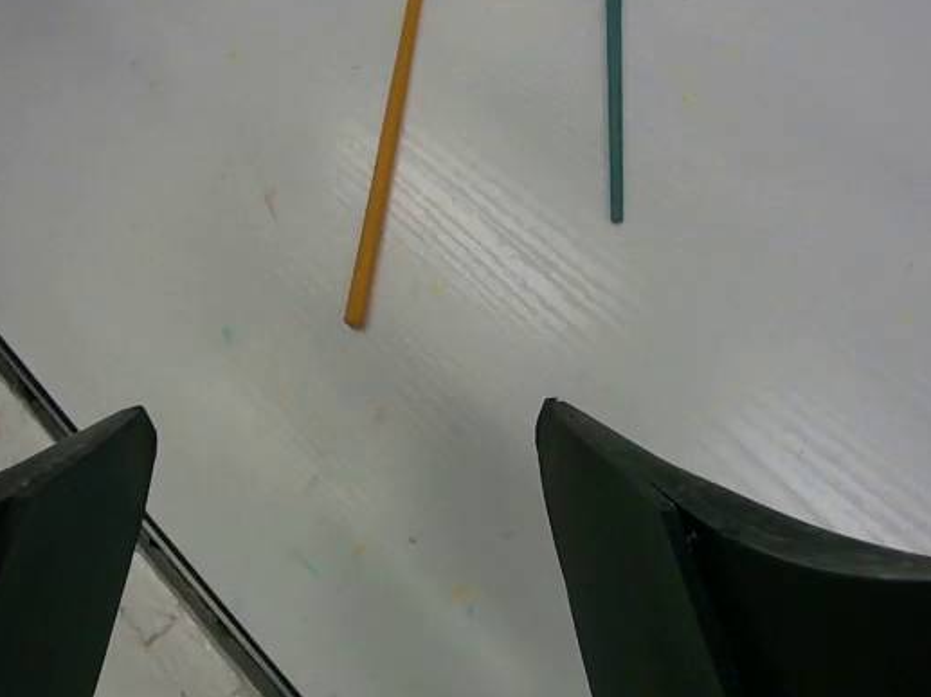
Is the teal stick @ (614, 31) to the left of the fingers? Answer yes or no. no
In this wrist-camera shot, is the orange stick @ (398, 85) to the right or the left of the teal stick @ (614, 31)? left
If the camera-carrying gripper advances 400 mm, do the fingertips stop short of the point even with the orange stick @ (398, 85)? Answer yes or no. no
